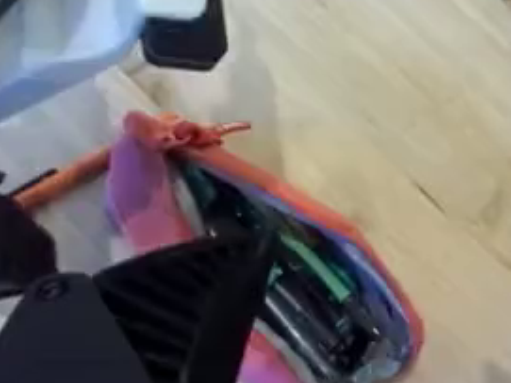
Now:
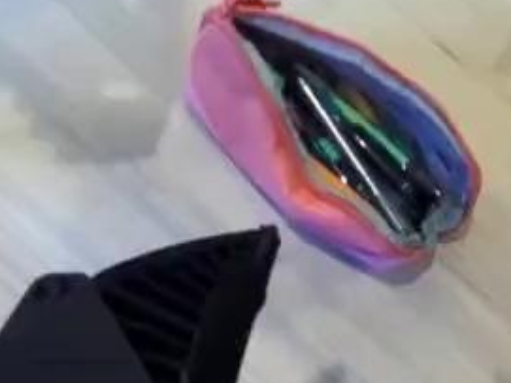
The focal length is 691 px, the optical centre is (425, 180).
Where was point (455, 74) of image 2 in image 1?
[437, 223]
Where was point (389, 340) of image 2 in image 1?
out of view
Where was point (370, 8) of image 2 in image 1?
[345, 144]
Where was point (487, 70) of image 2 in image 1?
[472, 219]
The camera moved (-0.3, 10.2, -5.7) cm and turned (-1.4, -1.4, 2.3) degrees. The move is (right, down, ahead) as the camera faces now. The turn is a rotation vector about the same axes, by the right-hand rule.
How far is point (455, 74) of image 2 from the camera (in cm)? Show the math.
Match in image 1: (437, 223)
Lens distortion: small
Without the rotation = (437, 223) rotated by (1.4, 1.4, -2.3) degrees = (455, 205)
Disparity in y = 205 - 74 = 131 px
Pixels from centre = 205 - 180 = 25 px
Depth = (focal length · move down - pixels from centre · move ahead) / disparity = (691 · 10.2 - 25 · (-5.7)) / 131 = (7048.2 - (-142.5)) / 131 = 7190.7 / 131 = 54.9 cm
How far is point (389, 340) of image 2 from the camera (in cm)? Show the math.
Match in image 1: out of view, so can't triangulate
Estimated depth ≈ 47.3 cm
